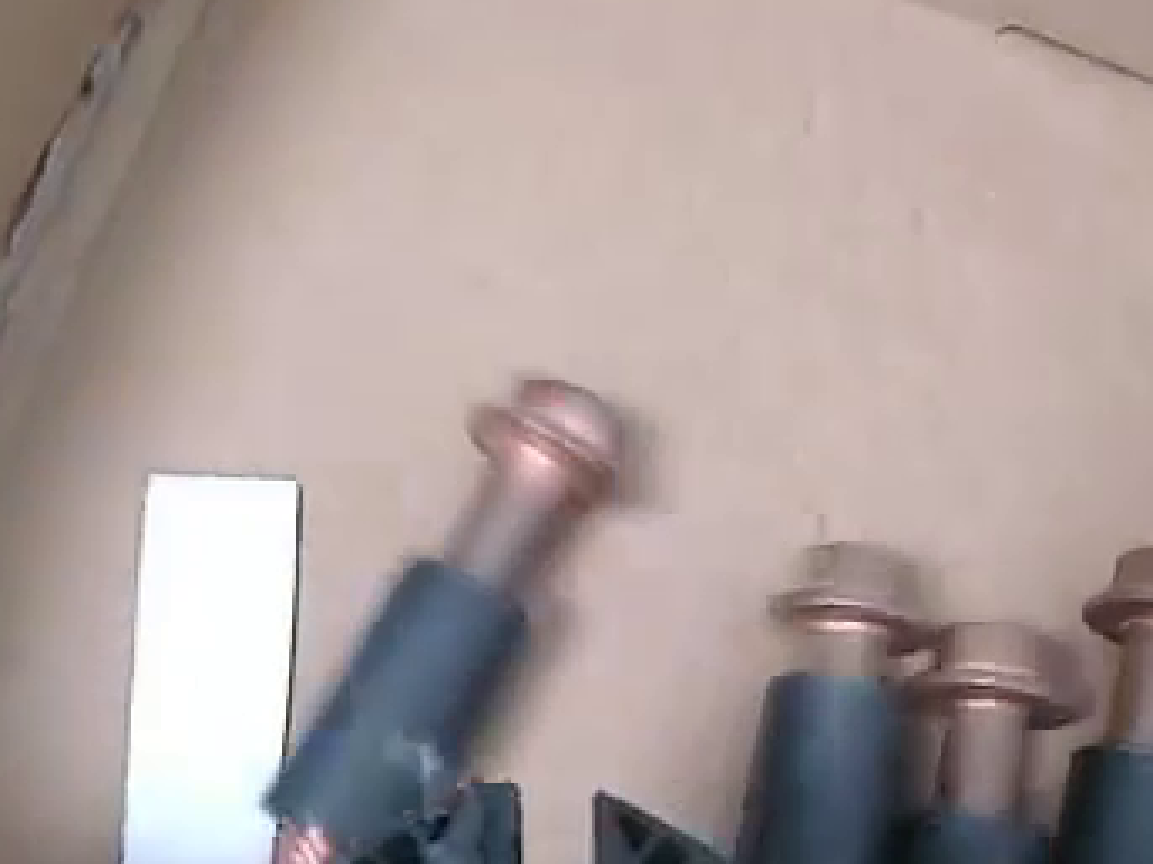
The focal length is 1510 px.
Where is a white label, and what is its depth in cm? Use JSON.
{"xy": [206, 667], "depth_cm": 18.4}
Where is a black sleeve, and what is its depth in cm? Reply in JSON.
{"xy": [425, 660], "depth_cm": 17.8}
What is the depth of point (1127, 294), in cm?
22.4
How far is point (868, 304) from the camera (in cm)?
21.5
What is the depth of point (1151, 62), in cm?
22.9
